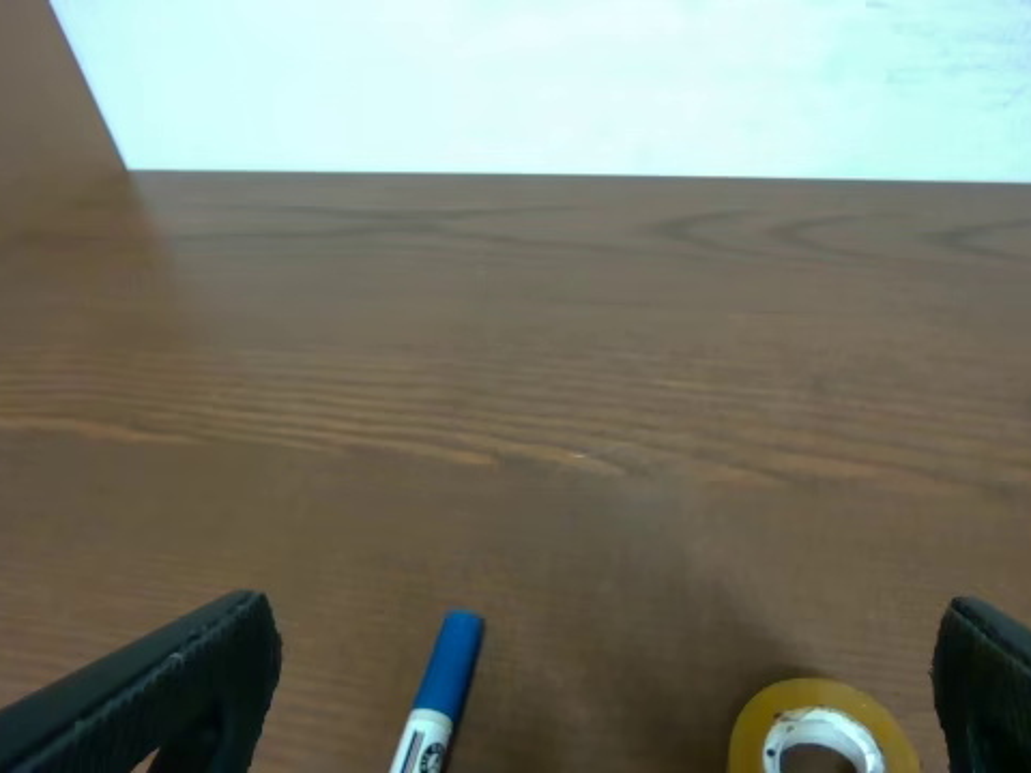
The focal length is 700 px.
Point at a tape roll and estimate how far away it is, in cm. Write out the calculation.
Location: (817, 711)
Endpoints: (735, 725), (898, 725)
Apparent size = 898 − 735 = 163 px
True size ≈ 5.0 cm
Distance from the camera = focal length × true size ÷ apparent size = 700 × 5.0 ÷ 163 = 21.5 cm
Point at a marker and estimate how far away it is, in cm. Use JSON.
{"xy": [441, 698], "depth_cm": 23.2}
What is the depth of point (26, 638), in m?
0.27
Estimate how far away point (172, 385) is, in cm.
39.3
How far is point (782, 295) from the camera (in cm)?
43.8
